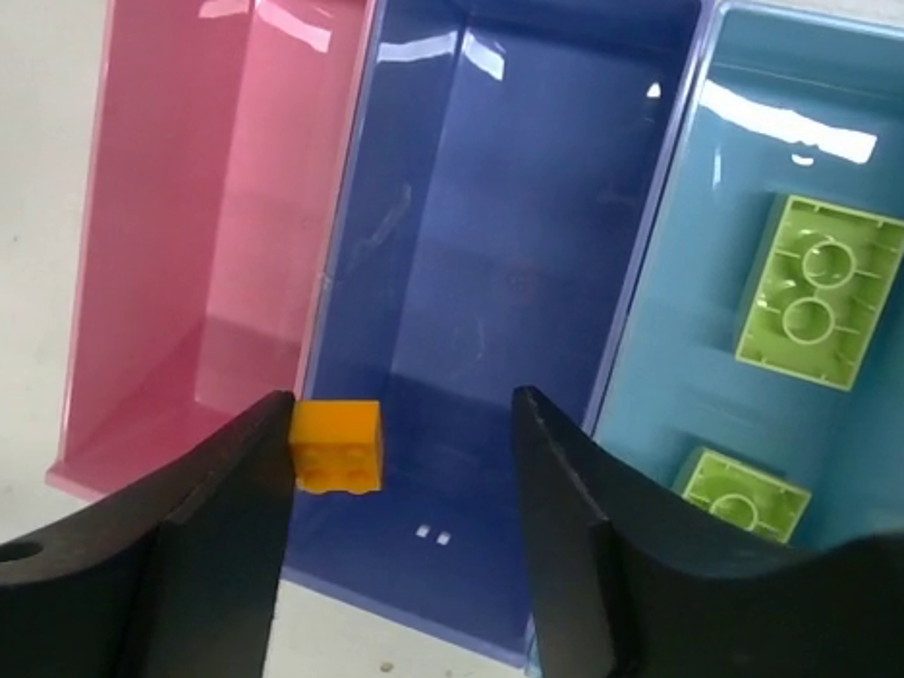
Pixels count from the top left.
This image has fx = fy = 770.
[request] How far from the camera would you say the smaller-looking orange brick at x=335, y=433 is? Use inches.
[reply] Approximately 5 inches.
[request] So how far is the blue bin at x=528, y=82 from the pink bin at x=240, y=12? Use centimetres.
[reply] Just about 10 centimetres.
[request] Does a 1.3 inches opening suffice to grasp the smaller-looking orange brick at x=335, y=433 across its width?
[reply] yes
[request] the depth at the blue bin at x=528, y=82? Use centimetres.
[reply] Around 24 centimetres.
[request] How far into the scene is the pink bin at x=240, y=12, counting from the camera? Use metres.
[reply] Close to 0.25 metres.
